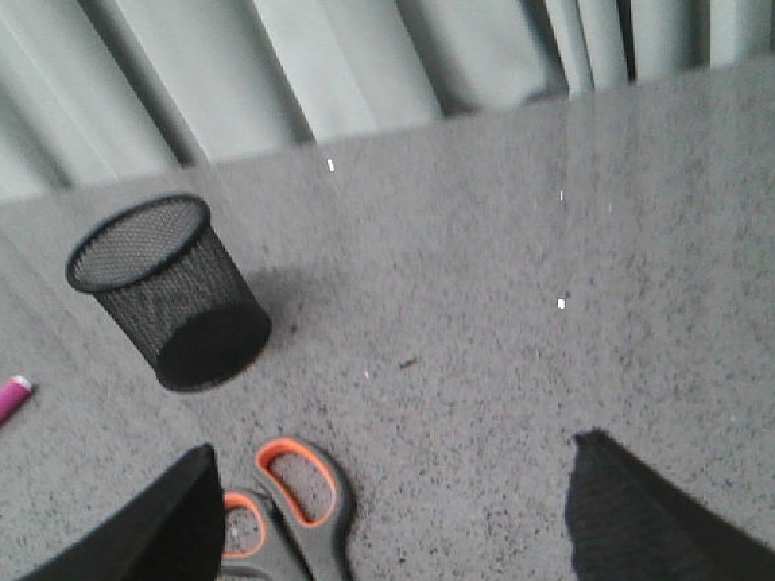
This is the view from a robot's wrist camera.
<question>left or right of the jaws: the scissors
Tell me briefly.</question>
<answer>left</answer>
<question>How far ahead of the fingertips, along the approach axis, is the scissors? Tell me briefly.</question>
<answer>That'd be 157 millimetres.</answer>
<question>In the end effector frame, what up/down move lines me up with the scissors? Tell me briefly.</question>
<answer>Estimate: 137 millimetres down.</answer>
